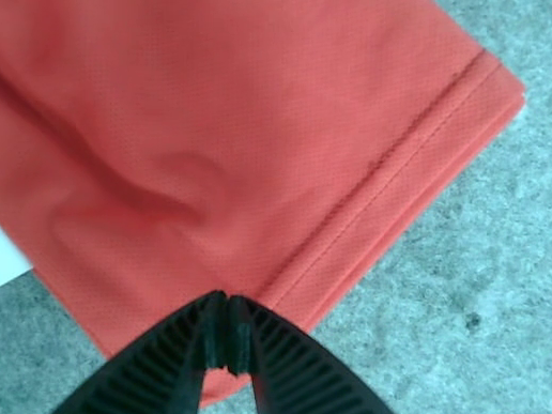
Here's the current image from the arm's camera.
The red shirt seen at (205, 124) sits 160 millimeters from the camera.
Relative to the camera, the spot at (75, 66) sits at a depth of 159 millimeters.
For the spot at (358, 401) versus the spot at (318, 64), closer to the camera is the spot at (358, 401).
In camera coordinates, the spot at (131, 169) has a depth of 152 millimeters.
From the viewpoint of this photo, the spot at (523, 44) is 172 millimeters away.
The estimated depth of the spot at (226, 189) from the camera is 153 millimeters.
